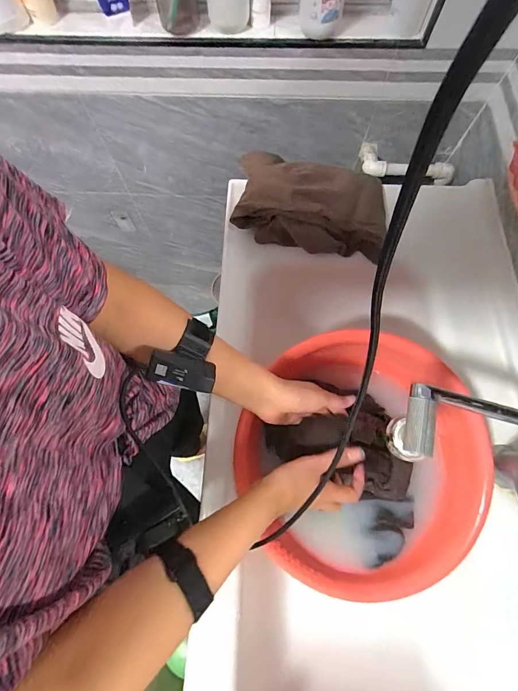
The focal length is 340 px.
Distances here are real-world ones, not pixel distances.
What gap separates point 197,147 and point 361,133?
0.398 metres

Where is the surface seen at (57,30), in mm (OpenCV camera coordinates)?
(-388, -605, 574)

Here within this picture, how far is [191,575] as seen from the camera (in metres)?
0.333

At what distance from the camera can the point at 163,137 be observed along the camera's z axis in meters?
0.760

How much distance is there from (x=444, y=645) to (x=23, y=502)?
2.008 feet

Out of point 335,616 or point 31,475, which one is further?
point 335,616

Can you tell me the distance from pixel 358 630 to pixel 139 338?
580 mm

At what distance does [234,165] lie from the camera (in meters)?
0.847

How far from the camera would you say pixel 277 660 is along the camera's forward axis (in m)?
0.584

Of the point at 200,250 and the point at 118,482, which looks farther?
the point at 200,250

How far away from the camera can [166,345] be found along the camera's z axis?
0.380 meters

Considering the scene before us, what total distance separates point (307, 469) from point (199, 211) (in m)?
0.881

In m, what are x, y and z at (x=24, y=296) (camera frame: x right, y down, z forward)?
(-0.171, -0.037, 0.240)

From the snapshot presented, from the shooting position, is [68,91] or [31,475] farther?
[68,91]

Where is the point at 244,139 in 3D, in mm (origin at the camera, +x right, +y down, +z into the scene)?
(-37, -506, 769)

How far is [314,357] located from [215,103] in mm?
597

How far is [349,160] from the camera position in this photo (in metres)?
0.818

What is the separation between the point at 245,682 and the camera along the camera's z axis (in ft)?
1.888

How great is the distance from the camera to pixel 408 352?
507mm

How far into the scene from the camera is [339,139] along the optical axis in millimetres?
767

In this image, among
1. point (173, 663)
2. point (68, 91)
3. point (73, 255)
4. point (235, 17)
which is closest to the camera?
point (73, 255)

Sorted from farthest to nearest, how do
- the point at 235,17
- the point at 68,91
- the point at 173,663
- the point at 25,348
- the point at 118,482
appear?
1. the point at 173,663
2. the point at 68,91
3. the point at 235,17
4. the point at 118,482
5. the point at 25,348

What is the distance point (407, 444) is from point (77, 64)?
34.57 inches
